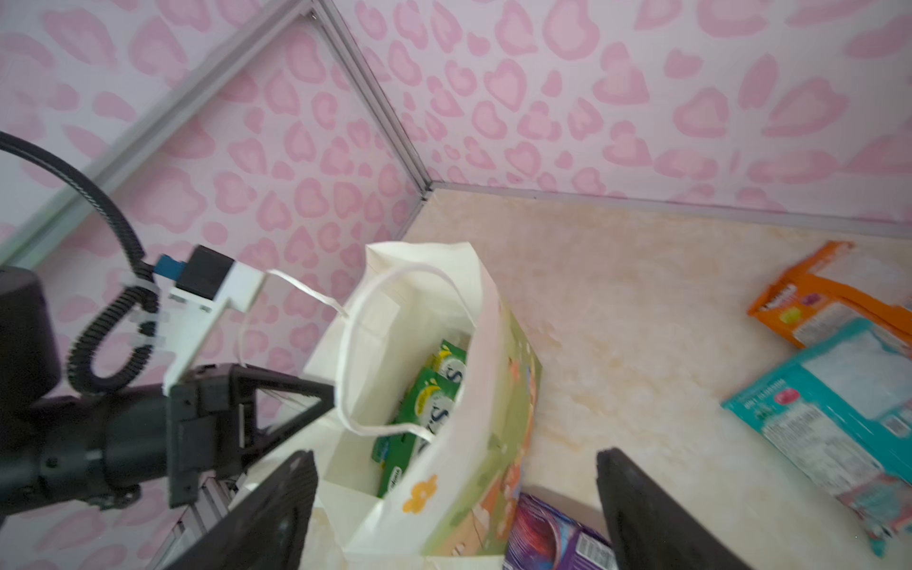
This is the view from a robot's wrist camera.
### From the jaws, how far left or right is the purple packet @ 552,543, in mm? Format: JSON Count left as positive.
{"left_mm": -102}

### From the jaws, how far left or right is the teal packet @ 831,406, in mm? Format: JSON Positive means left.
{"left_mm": -337}

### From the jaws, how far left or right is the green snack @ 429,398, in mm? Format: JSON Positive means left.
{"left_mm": 24}

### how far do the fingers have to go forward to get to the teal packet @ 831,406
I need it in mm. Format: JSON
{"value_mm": 142}

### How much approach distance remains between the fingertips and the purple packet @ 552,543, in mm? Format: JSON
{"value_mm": 114}

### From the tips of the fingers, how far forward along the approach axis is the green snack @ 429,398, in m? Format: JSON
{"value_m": 0.21}

